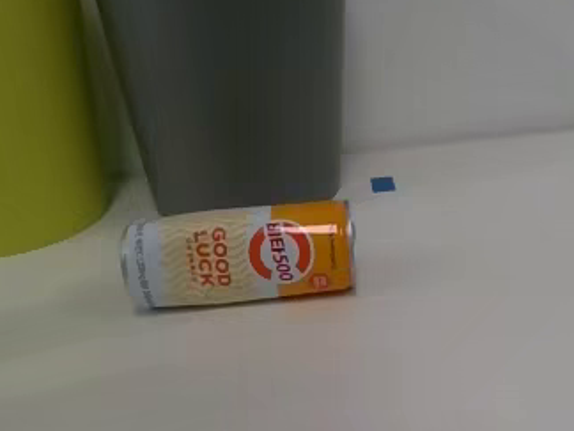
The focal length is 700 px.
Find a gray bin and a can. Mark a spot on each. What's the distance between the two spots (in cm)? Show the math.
Gray bin: at (222, 39), depth ~ 45.8 cm
Can: at (238, 258), depth ~ 39.2 cm
Offset in the image plane ~ 14.9 cm
Depth offset = 45.8 - 39.2 = 6.6 cm
Straight-line distance = sqrt(offset in the image plane**2 + depth offset**2) = sqrt(14.9**2 + 6.6**2) = 16.3 cm
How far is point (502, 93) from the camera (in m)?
0.66
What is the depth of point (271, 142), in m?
0.50
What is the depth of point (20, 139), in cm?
50.0
